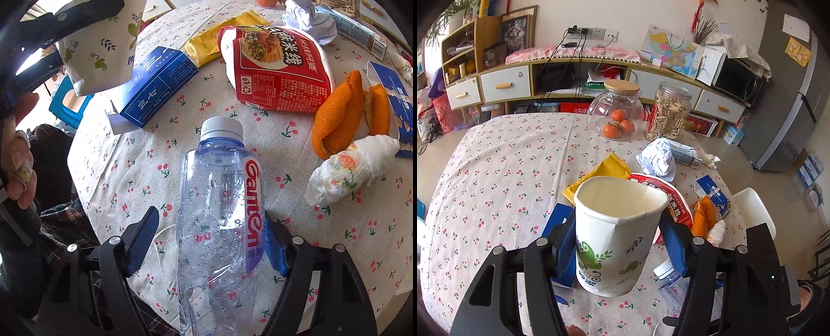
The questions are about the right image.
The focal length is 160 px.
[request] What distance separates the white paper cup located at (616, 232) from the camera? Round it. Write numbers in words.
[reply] seven centimetres
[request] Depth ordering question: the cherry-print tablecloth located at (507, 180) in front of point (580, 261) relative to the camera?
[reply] no
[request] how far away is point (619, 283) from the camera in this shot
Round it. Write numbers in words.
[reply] nine centimetres
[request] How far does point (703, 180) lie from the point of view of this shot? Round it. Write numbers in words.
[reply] thirty-two centimetres
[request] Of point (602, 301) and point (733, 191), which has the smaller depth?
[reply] point (602, 301)
